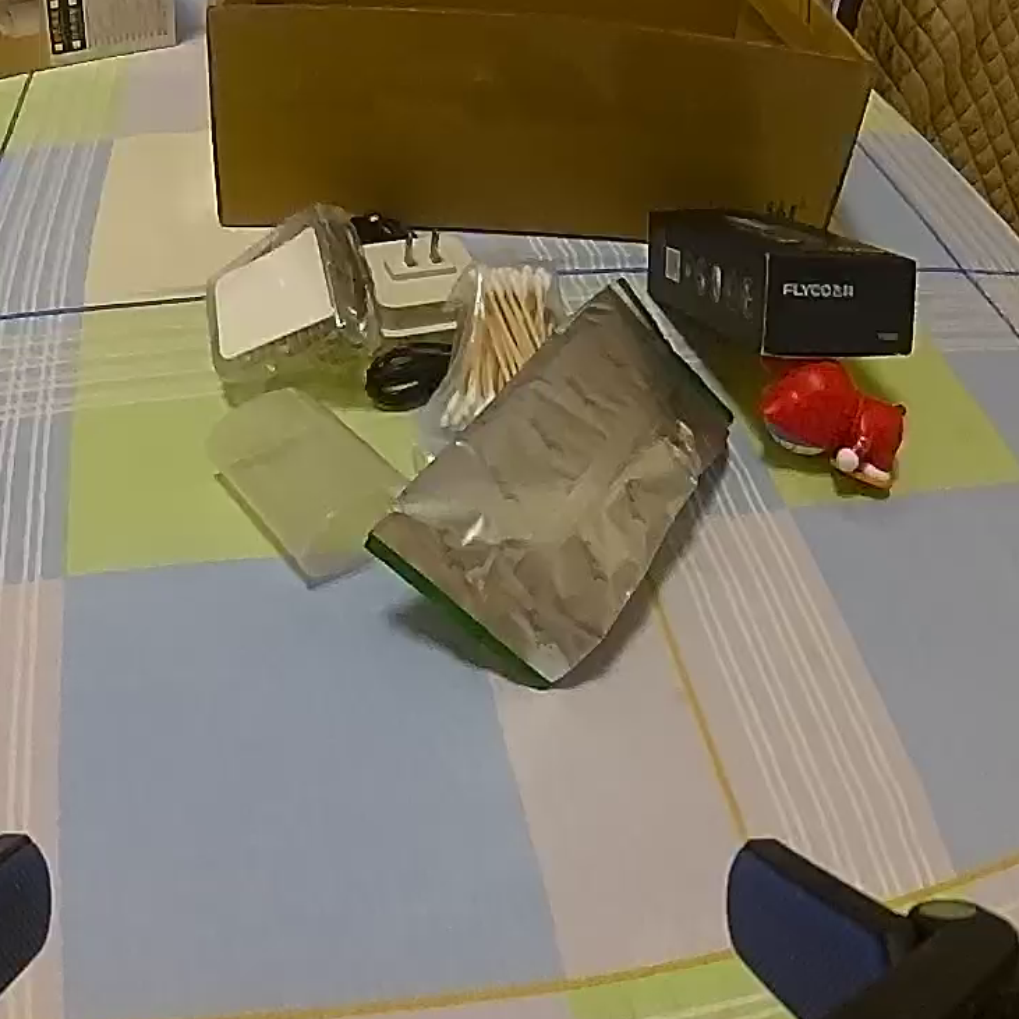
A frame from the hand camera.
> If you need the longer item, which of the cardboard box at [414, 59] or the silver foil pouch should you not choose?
the silver foil pouch
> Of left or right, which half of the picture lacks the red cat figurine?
left
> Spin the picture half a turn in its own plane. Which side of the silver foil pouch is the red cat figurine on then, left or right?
left
